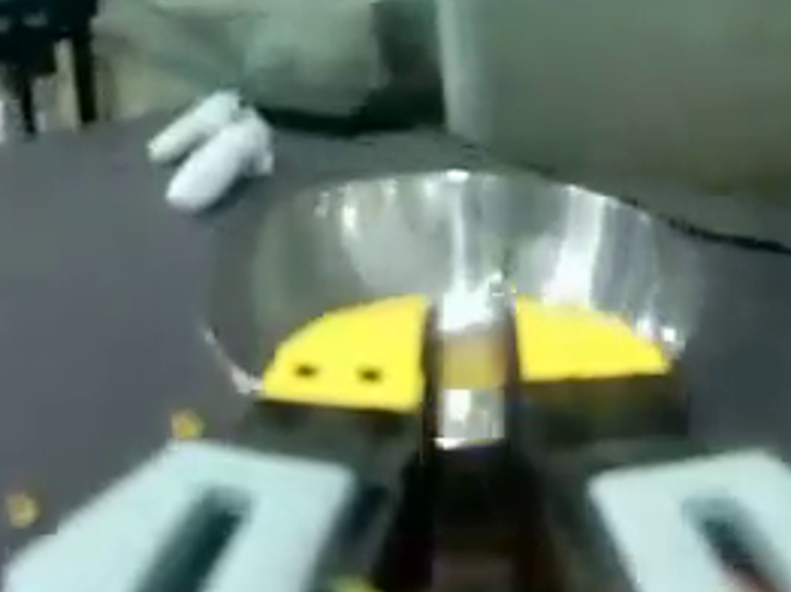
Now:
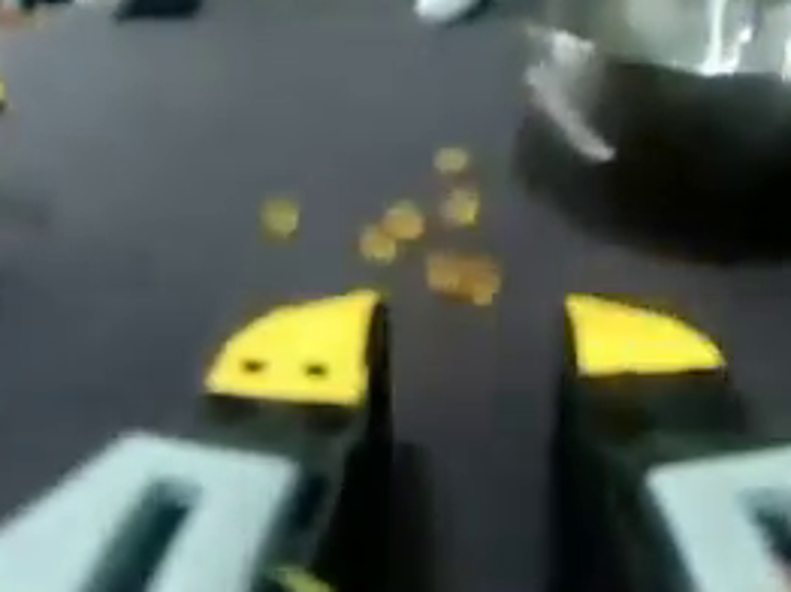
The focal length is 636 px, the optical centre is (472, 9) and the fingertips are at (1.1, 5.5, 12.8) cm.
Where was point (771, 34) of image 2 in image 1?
[525, 271]
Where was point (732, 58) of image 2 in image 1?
[480, 297]
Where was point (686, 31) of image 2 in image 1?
[426, 265]
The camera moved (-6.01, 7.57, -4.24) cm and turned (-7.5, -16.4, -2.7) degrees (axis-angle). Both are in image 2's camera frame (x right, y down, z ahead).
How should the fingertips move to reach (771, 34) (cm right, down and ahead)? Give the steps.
Match in image 1: (525, 271)
Lens distortion: too large to triangulate
Estimated depth ≈ 31.8 cm
Right of the camera ≈ 16.2 cm
Down from the camera ≈ 1.4 cm
Offset = (right, down, depth) − fingertips = (16.2, 1.4, 31.8) − (1.1, 5.5, 12.8) = (15.1, -4.1, 19.0) cm
Between the fingers? no
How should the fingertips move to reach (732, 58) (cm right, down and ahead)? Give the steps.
Match in image 1: (480, 297)
Lens distortion: too large to triangulate
Estimated depth ≈ 32.1 cm
Right of the camera ≈ 13.9 cm
Down from the camera ≈ 2.7 cm
Offset = (right, down, depth) − fingertips = (13.9, 2.7, 32.1) − (1.1, 5.5, 12.8) = (12.8, -2.8, 19.3) cm
Between the fingers? no
